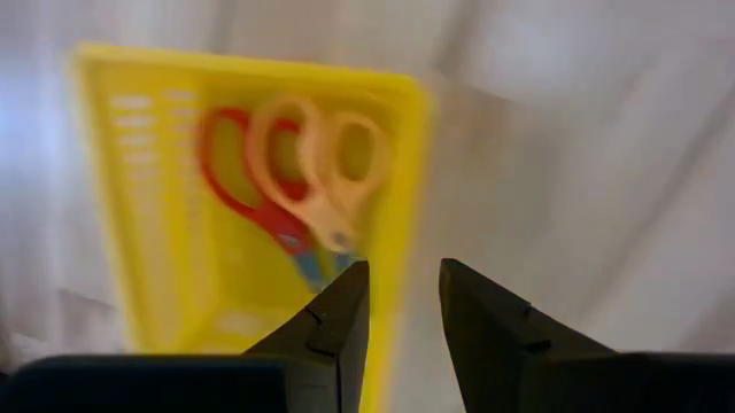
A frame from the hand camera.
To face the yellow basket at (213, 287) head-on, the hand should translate 9.9 centimetres to the left and 5.6 centimetres down.
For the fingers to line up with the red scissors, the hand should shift 6.0 centimetres to the left.
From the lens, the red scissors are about 18.2 centimetres away.
